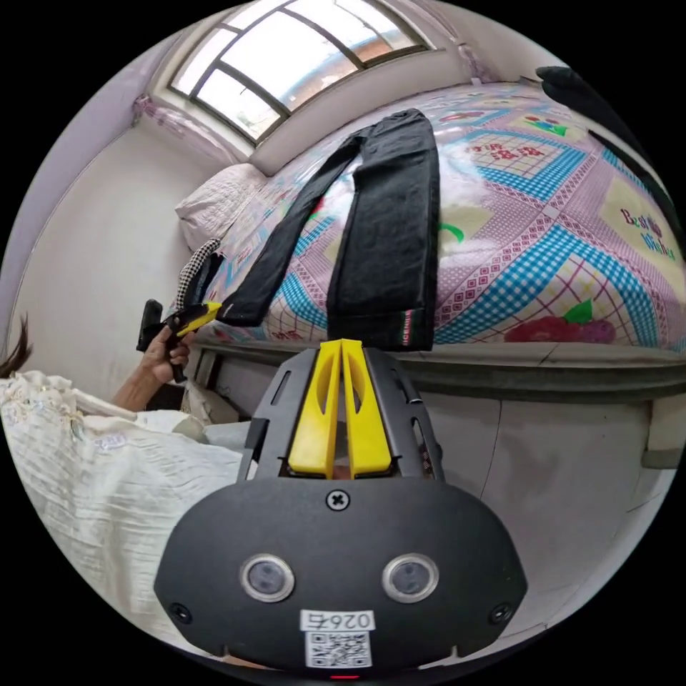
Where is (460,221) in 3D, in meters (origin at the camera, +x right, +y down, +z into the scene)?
(0.132, -0.146, 0.183)

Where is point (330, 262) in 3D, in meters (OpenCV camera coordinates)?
(-0.020, -0.124, 0.278)

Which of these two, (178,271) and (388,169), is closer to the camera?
(388,169)

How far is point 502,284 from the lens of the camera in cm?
13.9

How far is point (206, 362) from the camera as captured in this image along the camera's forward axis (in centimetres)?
213.3

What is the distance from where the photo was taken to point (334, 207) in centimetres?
34.0

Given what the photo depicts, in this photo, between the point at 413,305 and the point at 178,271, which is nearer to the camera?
the point at 413,305

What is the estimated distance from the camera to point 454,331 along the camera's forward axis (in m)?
0.203

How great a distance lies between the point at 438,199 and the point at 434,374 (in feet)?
0.917

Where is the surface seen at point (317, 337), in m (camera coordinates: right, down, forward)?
(-0.045, -0.019, 0.333)

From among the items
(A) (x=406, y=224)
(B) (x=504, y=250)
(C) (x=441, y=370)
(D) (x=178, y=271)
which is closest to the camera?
(B) (x=504, y=250)

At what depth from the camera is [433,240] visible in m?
0.189

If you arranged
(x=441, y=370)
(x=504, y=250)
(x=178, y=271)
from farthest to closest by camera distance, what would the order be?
(x=178, y=271) → (x=441, y=370) → (x=504, y=250)

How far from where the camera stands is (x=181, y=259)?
1.545m

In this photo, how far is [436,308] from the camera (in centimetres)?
18.5

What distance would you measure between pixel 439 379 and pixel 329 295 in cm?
24.1

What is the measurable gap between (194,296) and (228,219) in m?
1.144

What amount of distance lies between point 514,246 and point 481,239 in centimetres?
3.6

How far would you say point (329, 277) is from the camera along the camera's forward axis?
26.7cm

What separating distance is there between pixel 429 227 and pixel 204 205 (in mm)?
1963

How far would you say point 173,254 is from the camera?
1467mm

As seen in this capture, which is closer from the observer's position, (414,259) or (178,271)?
(414,259)

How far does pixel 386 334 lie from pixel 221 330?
1.838 ft
